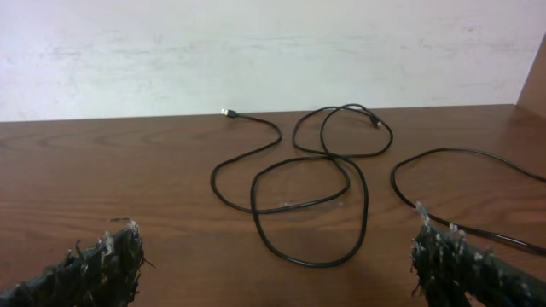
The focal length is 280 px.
Weighing the surface at [408, 128] against the surface at [242, 279] for camera distance, the nearer is the surface at [242, 279].
The surface at [373, 123] lies at a distance from the surface at [110, 49] of about 21.6 inches.
The camera is separated from the surface at [14, 117] by 24.4 inches.
Relative to the camera, the surface at [483, 107] sits at a depth of 24.1 inches.
The camera's distance to the surface at [110, 49] comes out to 21.7 inches.
